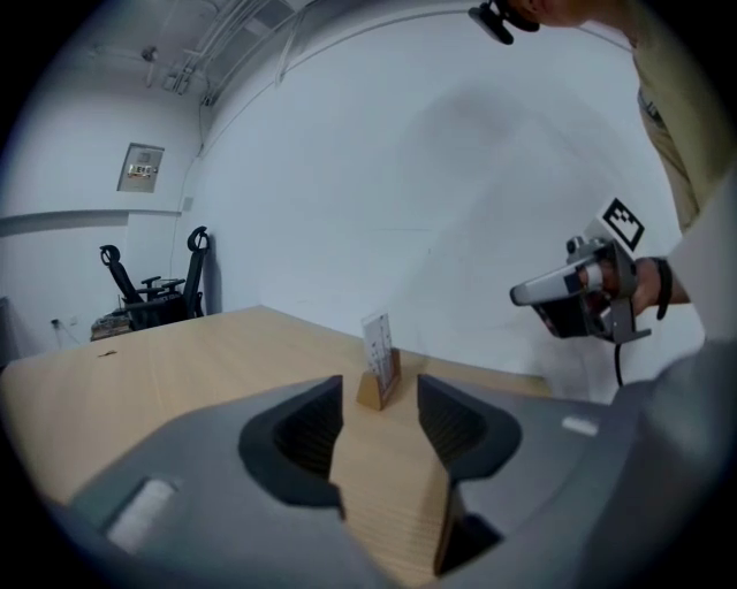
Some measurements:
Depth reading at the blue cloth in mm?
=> not in frame
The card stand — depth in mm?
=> 258
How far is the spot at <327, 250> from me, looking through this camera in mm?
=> 499
